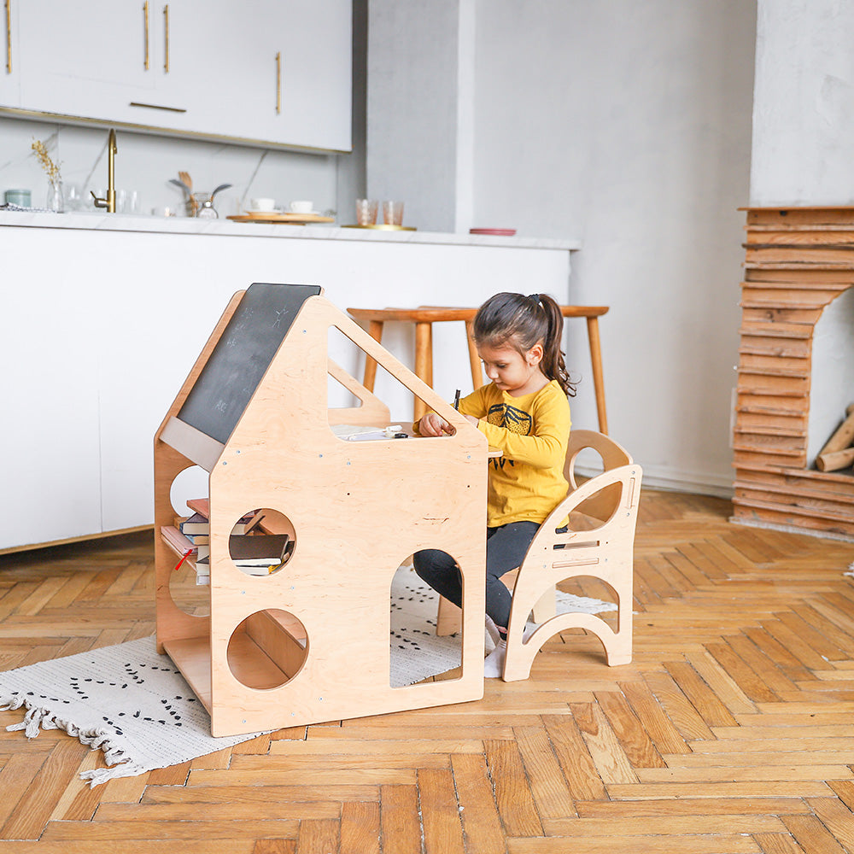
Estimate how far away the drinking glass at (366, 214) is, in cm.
402.7
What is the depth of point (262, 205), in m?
3.689
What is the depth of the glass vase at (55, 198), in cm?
388.9
